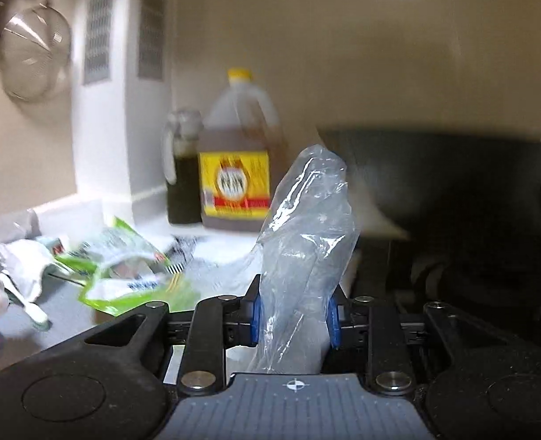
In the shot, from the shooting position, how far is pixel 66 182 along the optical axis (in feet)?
1.79

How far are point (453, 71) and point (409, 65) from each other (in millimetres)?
79

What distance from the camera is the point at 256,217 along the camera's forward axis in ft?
1.66

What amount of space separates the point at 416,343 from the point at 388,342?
0.02 metres

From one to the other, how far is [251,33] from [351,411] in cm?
61.6

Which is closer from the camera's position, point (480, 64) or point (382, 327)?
point (382, 327)

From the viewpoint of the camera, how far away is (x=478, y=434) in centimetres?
3.7

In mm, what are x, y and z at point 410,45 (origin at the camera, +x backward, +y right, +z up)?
(-464, 230, 293)

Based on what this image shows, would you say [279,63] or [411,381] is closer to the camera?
[411,381]

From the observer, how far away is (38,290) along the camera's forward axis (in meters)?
0.28

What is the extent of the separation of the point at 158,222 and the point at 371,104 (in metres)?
0.43

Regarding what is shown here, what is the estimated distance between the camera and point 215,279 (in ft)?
1.09

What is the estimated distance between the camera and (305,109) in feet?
1.80

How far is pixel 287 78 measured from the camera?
0.54 metres

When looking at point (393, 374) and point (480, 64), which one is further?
point (480, 64)

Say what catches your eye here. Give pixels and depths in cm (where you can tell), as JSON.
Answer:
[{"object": "black wok", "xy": [455, 185]}, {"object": "crumpled clear plastic bag", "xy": [309, 220]}, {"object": "toothbrush", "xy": [31, 308], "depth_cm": 25.1}, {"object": "strainer", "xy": [35, 52], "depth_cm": 38.4}]

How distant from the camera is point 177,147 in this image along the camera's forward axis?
52.8 centimetres

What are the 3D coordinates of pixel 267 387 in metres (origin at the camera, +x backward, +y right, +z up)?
(-0.057, -0.001, -0.032)
